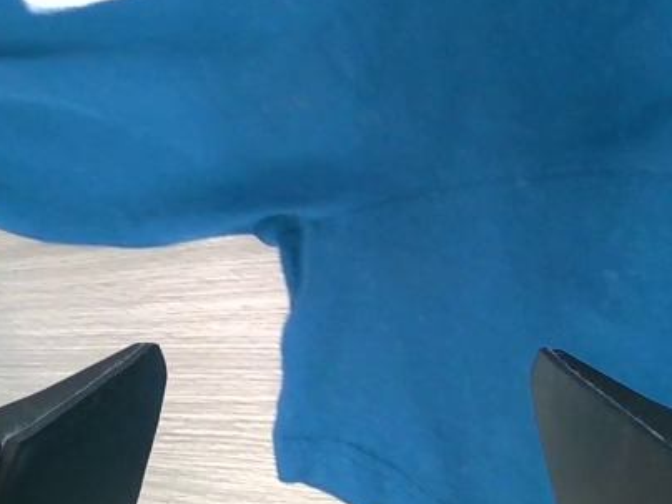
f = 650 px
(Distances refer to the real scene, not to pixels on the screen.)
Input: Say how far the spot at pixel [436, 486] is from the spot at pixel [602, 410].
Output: 7.1 in
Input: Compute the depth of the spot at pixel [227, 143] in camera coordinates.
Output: 10.7 in
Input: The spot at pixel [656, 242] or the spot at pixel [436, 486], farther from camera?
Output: The spot at pixel [436, 486]
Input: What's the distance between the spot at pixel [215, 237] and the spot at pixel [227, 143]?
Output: 1.7 in
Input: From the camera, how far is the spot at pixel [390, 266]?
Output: 10.0 in
